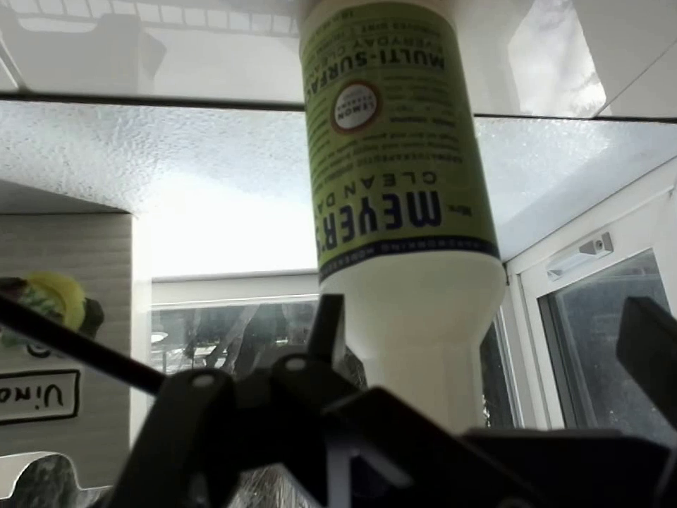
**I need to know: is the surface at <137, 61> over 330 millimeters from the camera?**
no

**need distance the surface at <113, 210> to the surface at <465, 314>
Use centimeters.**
About 28.3 centimeters, straight-line.

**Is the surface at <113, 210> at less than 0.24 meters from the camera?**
no

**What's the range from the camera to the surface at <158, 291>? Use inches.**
Somewhere near 21.5 inches.

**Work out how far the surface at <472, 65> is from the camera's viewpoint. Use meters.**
Roughly 0.250 meters.

